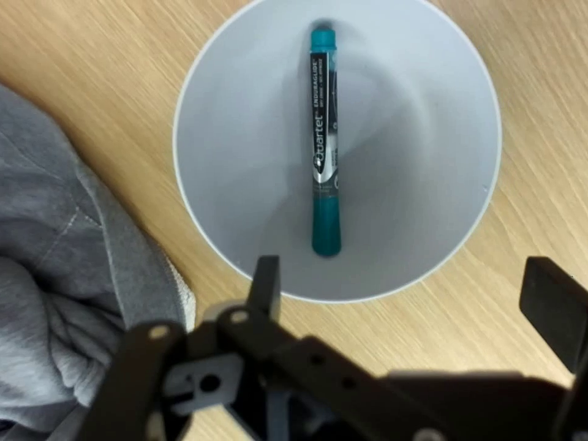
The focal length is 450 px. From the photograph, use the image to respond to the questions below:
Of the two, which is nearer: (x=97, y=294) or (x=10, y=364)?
(x=10, y=364)

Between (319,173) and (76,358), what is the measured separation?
0.622ft

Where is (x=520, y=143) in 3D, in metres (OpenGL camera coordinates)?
(0.147, 0.050, -0.285)

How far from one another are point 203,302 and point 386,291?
150mm

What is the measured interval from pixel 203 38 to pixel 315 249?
0.483 feet

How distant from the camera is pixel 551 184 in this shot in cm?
29.2

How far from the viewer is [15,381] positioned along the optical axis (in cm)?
28.5

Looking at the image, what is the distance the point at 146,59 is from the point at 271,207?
4.74 inches

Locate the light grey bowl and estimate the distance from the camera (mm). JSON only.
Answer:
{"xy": [238, 141], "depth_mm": 279}

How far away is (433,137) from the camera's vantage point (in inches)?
10.47

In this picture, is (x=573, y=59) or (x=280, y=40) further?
(x=573, y=59)

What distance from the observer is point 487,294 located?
322mm

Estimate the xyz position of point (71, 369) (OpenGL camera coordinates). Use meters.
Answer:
(-0.136, -0.091, -0.283)

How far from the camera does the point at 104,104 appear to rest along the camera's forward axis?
29.6cm

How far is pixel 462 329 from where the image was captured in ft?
1.092

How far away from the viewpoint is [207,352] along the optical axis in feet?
0.367

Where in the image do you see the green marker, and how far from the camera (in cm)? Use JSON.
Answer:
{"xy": [326, 135], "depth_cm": 26.7}

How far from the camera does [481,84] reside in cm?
21.9
